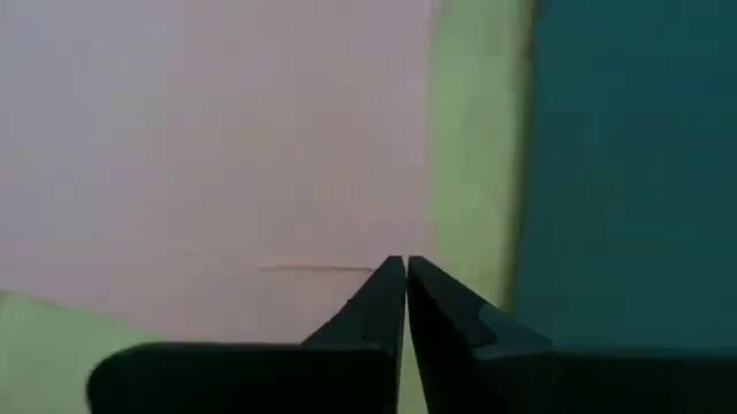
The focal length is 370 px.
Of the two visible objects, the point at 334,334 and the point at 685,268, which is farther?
the point at 685,268

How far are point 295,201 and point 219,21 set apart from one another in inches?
3.50

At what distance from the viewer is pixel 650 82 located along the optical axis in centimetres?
16.1

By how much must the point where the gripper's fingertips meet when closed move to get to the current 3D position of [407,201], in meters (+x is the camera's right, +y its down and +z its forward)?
(0.004, -0.023, 0.035)

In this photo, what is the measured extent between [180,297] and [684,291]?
0.188 m

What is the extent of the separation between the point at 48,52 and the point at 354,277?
0.159 meters

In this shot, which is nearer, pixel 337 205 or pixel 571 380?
pixel 571 380

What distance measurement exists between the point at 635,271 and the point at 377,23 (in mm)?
146

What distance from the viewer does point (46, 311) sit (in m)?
0.131

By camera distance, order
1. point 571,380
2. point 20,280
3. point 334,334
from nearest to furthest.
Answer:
point 571,380 < point 334,334 < point 20,280

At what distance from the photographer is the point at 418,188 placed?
14.6 centimetres

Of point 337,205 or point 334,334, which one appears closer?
point 334,334

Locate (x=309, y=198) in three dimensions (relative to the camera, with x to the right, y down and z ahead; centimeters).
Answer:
(-2.4, -0.5, 14.4)

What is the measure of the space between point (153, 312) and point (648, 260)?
18.6 centimetres

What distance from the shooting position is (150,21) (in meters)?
0.160

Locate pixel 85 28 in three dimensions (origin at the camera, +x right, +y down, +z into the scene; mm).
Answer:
(-123, -79, 158)

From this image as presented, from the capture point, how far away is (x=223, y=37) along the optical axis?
15.9 centimetres

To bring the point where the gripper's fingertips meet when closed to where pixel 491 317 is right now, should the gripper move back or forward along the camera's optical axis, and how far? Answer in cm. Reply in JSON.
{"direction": "back", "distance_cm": 4.1}

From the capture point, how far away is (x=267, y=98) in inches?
6.03

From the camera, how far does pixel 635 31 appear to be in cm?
16.7

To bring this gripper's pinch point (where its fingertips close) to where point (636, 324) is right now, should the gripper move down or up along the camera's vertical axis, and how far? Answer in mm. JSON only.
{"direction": "down", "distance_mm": 23}

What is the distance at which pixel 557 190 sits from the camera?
0.148 metres

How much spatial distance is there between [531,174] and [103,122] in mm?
173

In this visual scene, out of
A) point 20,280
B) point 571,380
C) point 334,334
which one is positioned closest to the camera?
point 571,380

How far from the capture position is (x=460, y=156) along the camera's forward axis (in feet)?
0.492

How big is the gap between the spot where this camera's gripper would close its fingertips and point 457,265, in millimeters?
38

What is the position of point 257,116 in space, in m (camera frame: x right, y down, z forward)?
(-0.046, -0.039, 0.151)
